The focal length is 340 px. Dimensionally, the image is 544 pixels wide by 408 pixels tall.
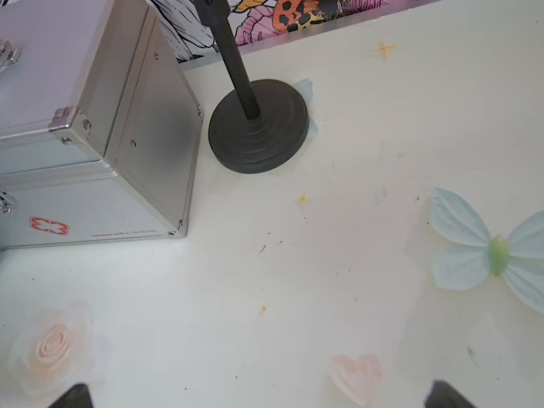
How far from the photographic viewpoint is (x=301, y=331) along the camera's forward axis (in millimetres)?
274

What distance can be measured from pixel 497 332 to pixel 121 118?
1.017 ft

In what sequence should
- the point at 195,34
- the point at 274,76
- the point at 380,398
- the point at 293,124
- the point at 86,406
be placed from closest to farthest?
the point at 86,406 → the point at 380,398 → the point at 293,124 → the point at 274,76 → the point at 195,34

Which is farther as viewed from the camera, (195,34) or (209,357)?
(195,34)

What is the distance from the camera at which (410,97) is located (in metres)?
0.353

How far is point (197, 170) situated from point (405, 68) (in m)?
0.250

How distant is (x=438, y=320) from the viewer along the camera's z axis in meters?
0.258

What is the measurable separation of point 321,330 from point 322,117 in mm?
206

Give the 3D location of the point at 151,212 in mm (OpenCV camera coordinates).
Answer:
(-108, 8, 295)

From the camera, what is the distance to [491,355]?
0.241 meters

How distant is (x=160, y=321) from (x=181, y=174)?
13.4 cm

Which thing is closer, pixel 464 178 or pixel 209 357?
pixel 209 357

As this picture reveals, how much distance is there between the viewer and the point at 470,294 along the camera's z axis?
0.261m

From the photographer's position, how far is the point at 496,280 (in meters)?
0.261

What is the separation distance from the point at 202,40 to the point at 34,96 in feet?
0.930

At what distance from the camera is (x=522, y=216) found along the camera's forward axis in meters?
0.277

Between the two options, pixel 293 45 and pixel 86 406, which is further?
pixel 293 45

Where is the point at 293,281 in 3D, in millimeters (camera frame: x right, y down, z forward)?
(18, 63, 294)

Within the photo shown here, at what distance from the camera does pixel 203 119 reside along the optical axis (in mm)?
403

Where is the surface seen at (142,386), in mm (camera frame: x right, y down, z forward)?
(-111, 145, 280)

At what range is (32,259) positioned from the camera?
0.367m

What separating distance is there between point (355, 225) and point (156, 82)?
216mm

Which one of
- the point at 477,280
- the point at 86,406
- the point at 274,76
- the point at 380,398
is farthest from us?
the point at 274,76
